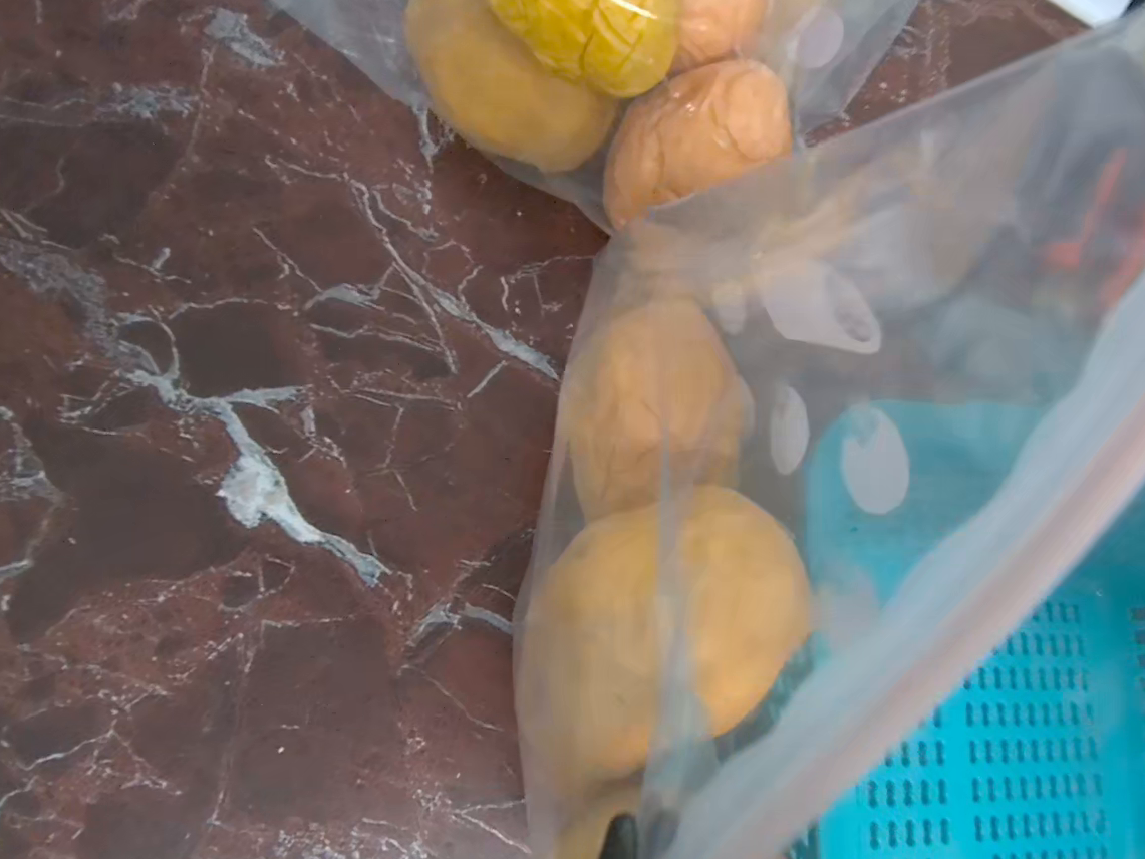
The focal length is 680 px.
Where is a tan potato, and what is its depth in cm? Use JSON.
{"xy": [708, 126], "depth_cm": 25.5}
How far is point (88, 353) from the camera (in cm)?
24.6
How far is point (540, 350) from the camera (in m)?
0.30
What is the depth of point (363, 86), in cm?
29.9
